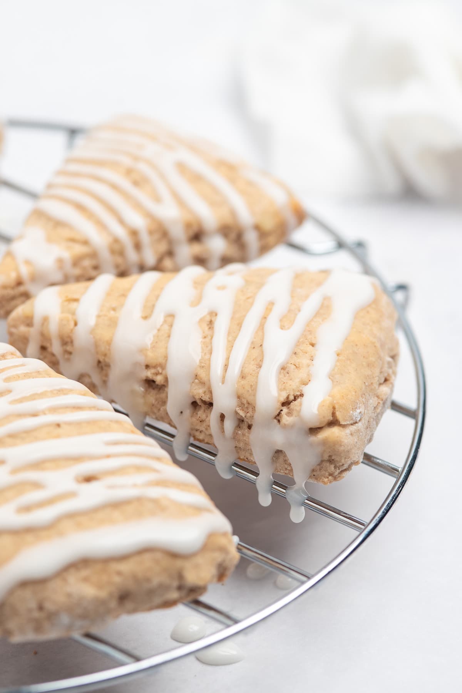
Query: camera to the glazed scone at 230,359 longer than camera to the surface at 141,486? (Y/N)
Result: Y
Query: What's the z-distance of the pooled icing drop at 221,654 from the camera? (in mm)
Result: 298 mm
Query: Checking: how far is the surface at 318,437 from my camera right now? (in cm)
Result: 30.3 cm
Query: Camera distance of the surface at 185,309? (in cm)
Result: 33.2 cm
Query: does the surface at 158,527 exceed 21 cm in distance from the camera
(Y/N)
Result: Y
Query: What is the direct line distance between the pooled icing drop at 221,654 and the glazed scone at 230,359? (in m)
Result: 0.074 m
